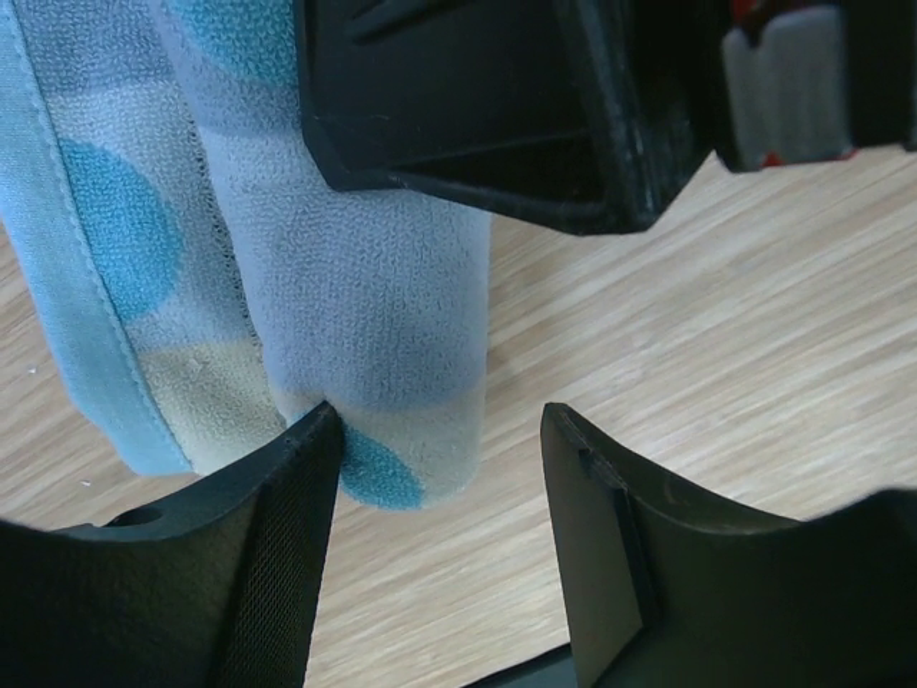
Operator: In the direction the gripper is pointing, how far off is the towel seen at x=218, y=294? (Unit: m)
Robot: 0.016 metres
